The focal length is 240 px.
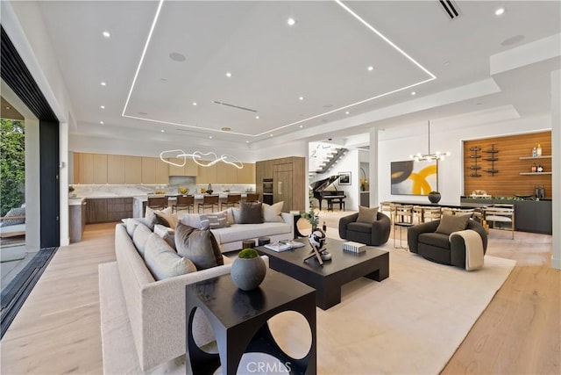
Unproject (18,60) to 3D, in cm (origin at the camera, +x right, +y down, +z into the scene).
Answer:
(-273, -133, 250)

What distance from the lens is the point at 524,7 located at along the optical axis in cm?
265

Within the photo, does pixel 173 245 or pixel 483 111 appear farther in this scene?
pixel 483 111

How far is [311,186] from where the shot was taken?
12.6 metres

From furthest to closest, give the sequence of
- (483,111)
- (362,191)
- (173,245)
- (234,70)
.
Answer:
1. (362,191)
2. (483,111)
3. (234,70)
4. (173,245)

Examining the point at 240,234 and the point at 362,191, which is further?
the point at 362,191

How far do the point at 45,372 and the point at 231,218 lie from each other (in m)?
3.36

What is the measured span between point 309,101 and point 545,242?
5751 mm

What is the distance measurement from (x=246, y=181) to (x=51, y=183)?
7.17 metres

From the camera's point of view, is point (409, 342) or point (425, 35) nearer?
point (409, 342)

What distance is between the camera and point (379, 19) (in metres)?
2.85

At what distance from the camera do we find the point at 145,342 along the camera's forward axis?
151 centimetres

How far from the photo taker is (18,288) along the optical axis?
2871mm

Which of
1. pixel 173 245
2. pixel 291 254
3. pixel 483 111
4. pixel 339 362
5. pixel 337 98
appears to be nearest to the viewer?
pixel 339 362

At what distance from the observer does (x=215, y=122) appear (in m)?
7.55

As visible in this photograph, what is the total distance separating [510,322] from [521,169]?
21.0 feet

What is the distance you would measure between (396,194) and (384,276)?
250 inches

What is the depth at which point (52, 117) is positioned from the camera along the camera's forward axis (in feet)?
14.9

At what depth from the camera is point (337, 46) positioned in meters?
3.42

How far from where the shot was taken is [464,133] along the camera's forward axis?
7.18 m

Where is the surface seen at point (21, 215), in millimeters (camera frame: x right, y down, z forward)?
(-5015, 543, 4629)

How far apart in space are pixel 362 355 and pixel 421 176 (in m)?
7.69

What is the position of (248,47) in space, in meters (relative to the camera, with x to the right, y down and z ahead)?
(-0.46, -2.02, 3.46)
